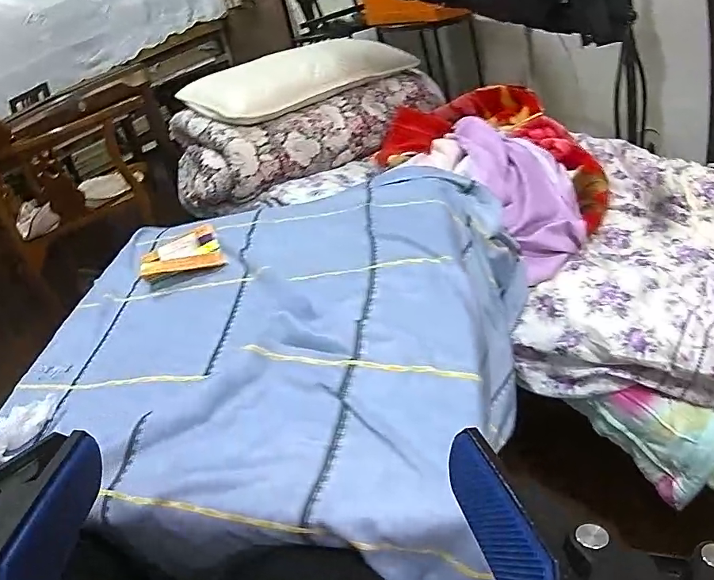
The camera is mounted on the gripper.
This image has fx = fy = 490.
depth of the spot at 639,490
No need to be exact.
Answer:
717 mm
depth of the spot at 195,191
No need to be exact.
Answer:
1352 mm
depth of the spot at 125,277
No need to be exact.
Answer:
622 mm
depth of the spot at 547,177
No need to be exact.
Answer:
792 mm
